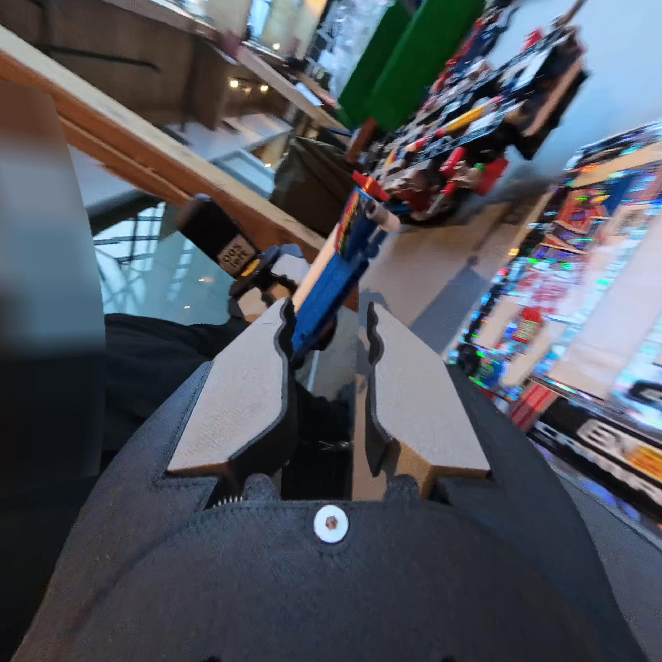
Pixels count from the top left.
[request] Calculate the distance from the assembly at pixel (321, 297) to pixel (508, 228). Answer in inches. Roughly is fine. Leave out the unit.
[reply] 5
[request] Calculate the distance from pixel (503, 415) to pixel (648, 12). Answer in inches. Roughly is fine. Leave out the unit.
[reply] 11
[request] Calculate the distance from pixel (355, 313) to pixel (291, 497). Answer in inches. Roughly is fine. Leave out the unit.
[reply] 42
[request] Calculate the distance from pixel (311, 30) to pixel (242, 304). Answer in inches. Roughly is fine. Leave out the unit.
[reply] 275
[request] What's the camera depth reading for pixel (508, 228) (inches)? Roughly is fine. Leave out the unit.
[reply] 7
